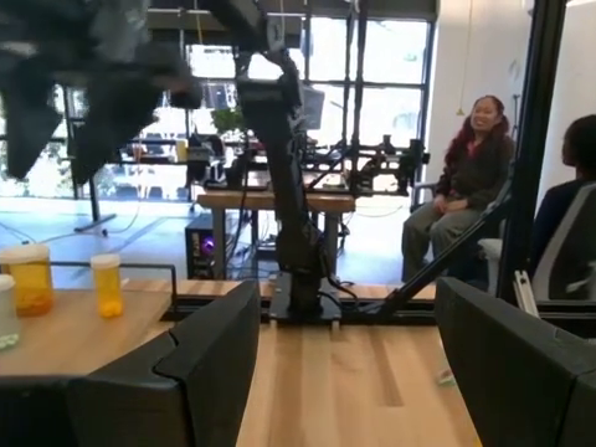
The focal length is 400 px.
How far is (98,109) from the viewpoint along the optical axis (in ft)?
0.886

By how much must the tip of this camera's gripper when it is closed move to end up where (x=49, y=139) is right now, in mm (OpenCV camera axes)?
(-203, -84, 201)

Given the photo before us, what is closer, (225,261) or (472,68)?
(225,261)

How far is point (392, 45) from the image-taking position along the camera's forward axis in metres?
4.276

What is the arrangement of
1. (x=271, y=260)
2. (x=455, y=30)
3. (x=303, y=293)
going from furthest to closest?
1. (x=455, y=30)
2. (x=271, y=260)
3. (x=303, y=293)

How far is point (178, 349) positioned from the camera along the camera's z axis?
2.65 inches

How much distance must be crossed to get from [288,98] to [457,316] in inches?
18.78

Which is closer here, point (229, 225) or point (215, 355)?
point (215, 355)

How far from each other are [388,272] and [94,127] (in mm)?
2941

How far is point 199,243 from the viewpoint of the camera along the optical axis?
2709mm

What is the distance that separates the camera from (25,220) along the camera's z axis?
167.34 inches

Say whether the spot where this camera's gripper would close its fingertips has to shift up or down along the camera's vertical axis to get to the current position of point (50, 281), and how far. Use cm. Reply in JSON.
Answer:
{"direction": "down", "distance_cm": 4.0}

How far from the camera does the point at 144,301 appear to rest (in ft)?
1.497

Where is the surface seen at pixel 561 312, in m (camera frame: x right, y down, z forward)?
(0.500, 0.169, 0.739)

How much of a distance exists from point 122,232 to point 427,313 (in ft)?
12.305

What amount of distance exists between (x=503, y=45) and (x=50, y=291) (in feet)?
15.752

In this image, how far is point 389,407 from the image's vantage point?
0.507 metres

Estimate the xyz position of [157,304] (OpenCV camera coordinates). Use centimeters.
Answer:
(-15.7, 9.1, 45.1)

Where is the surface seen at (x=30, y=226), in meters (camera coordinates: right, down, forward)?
(-2.666, 0.032, 4.059)

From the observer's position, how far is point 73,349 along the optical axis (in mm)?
357

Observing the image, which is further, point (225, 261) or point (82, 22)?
point (225, 261)

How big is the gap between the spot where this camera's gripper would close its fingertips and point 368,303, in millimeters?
672

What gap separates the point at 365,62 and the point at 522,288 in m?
4.106

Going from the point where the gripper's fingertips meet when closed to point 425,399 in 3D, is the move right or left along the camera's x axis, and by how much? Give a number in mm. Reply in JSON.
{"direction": "right", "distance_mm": 155}

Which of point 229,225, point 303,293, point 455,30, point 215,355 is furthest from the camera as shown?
point 455,30

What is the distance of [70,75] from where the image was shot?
0.954 feet

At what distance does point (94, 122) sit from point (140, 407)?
10.62 inches
